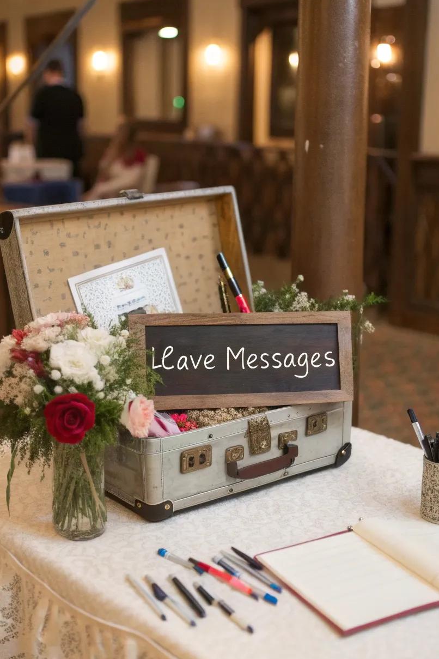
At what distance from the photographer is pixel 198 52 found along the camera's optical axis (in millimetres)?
8520

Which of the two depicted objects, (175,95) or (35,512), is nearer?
(35,512)

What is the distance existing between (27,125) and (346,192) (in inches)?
372

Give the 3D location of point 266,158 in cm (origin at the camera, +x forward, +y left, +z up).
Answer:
(737, -41, 151)

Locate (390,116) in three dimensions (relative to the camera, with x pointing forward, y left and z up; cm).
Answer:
(642, -132, 164)

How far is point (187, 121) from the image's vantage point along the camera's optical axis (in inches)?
346

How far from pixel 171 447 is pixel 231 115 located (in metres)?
7.26

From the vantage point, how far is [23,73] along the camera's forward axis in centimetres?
1175

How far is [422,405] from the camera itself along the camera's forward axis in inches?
161

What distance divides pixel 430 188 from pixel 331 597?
4.84 metres

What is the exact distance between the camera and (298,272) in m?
2.08

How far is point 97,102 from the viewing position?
10.3 m

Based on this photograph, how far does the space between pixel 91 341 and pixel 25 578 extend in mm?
359

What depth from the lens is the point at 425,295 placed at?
18.7ft

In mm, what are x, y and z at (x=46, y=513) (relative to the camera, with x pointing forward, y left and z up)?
(1347, 282, -300)

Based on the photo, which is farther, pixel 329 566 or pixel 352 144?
pixel 352 144

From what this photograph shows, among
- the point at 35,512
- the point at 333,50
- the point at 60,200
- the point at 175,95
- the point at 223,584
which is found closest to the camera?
the point at 223,584

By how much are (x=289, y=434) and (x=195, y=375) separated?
0.20 m

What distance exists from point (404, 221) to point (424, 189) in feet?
0.83

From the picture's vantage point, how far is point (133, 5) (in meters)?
9.29

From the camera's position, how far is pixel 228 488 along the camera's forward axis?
1397 millimetres

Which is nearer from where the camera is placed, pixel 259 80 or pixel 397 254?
pixel 397 254

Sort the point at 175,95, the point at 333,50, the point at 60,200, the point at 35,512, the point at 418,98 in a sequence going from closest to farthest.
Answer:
1. the point at 35,512
2. the point at 333,50
3. the point at 418,98
4. the point at 60,200
5. the point at 175,95
